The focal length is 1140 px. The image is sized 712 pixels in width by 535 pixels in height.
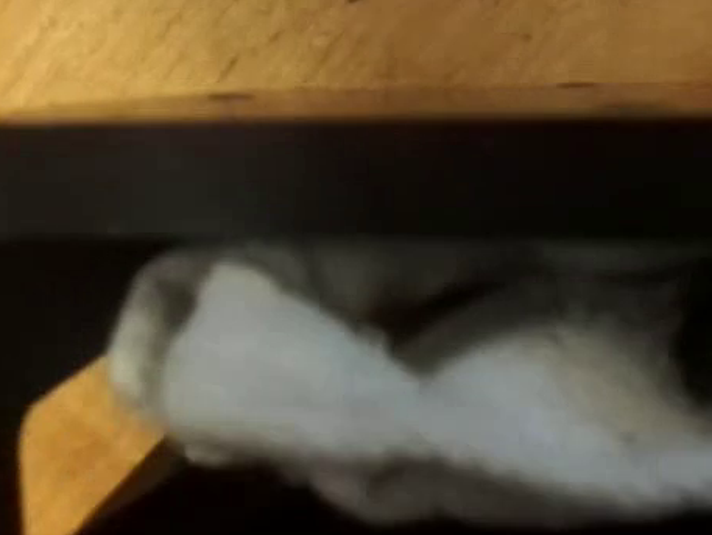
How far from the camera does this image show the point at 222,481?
0.11 metres

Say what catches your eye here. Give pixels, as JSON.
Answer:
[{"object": "cloth", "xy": [525, 423]}]

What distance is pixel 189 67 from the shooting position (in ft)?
0.75

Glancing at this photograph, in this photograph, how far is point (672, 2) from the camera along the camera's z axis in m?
0.21

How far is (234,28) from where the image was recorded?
226mm

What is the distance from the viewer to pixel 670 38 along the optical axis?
0.21 metres

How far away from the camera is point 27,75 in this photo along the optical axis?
0.23 m
